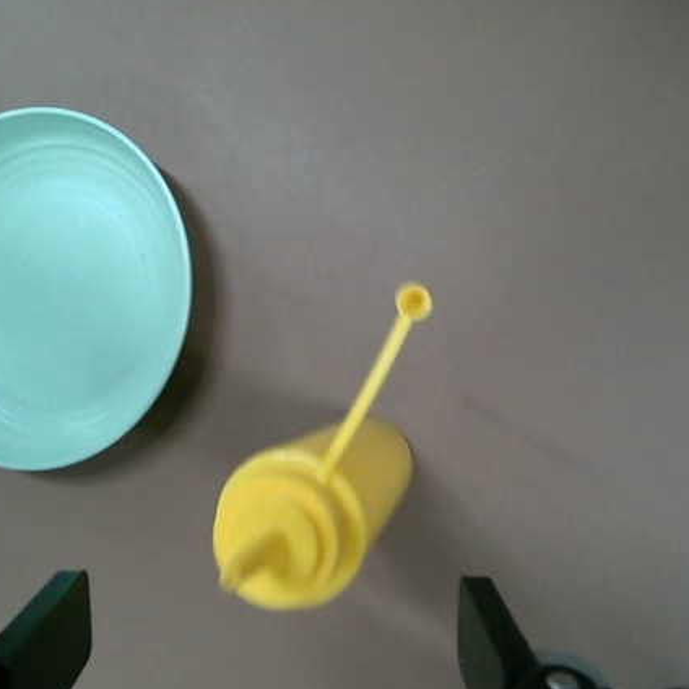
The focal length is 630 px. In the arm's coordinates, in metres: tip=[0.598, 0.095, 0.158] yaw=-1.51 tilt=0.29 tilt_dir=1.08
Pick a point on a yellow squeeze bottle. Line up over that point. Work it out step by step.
Yellow squeeze bottle: at (304, 507)
Going straight down, the gripper lands at: (293, 574)
Offset right in the image ≈ 0.003 m
Offset up in the image ≈ 0.019 m
Image right, in the arm's axes = (cos(yaw), sin(yaw)) = (cos(-1.51), sin(-1.51)) = (0.061, -0.998)
Image up, in the arm's axes = (-sin(yaw), cos(yaw)) = (0.998, 0.061)
Move = offset right × image right + offset up × image up = 0.003 × (0.061, -0.998) + 0.019 × (0.998, 0.061) = (0.019, -0.002) m
Target = tip + move = (0.598, 0.095) + (0.019, -0.002) = (0.617, 0.093) m
Length of the move = √(0.019² + (-0.002)²) = 0.019 m
Lined up already (within 0.02 m)? 0.019 < 0.02, so yes
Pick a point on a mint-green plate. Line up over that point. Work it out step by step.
Mint-green plate: at (36, 275)
Going straight down, the gripper lands at: (293, 574)
Offset right in the image ≈ -0.196 m
Offset up in the image ≈ 0.118 m
Image right, in the arm's axes = (cos(yaw), sin(yaw)) = (cos(-1.51), sin(-1.51)) = (0.061, -0.998)
Image up, in the arm's axes = (-sin(yaw), cos(yaw)) = (0.998, 0.061)
Move = offset right × image right + offset up × image up = -0.196 × (0.061, -0.998) + 0.118 × (0.998, 0.061) = (0.106, 0.203) m
Target = tip + move = (0.598, 0.095) + (0.106, 0.203) = (0.704, 0.298) m
Length of the move = √(0.106² + 0.203²) = 0.229 m
Lined up already (within 0.02 m)? 0.229 ≥ 0.02, so no
